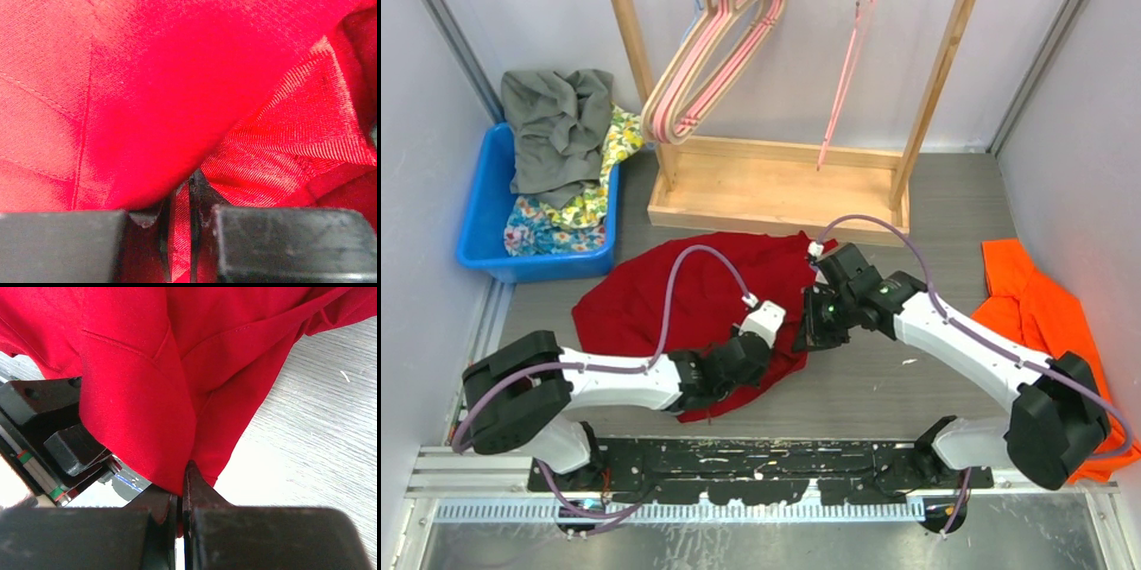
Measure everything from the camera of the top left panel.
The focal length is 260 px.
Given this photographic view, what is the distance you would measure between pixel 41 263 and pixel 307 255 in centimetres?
3.9

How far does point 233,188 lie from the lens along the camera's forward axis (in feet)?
0.490

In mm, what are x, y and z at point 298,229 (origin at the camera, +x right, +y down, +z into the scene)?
(16, 13, 38)

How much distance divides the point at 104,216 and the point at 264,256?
0.083 feet

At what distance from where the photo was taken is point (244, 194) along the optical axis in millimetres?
147

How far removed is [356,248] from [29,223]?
0.049 meters

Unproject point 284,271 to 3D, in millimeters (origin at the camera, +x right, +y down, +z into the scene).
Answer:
(14, 18, 36)

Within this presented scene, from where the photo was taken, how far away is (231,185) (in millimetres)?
150

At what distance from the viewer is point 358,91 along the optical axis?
85 mm

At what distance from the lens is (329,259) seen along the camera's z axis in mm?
36

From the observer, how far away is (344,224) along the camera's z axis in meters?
0.038

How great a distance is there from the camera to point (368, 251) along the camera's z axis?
0.036 meters

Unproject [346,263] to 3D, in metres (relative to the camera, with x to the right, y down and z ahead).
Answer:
(0.022, 0.017, 0.036)

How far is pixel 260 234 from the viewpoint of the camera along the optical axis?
0.037m

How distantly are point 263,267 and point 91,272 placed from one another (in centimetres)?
2.5

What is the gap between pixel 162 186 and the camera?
0.089 metres
